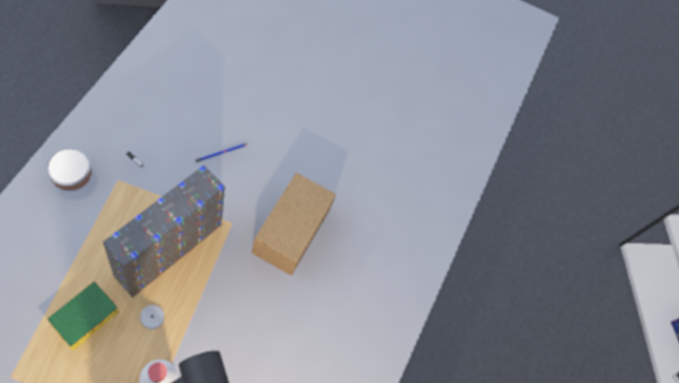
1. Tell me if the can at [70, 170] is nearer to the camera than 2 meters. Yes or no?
yes
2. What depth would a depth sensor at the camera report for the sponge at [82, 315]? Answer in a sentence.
Looking through the camera, the sponge at [82, 315] is about 1.20 meters away.
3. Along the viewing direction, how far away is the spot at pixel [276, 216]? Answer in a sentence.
The image puts the spot at pixel [276, 216] at a depth of 1.32 meters.
